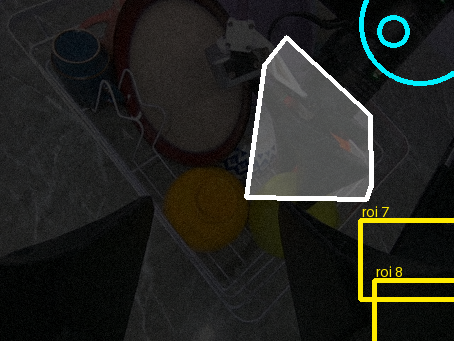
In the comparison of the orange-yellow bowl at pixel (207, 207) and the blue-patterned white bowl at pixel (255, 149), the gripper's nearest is the orange-yellow bowl.
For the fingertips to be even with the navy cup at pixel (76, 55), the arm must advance 21 cm.
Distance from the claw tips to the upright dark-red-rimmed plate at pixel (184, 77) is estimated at 21 cm.
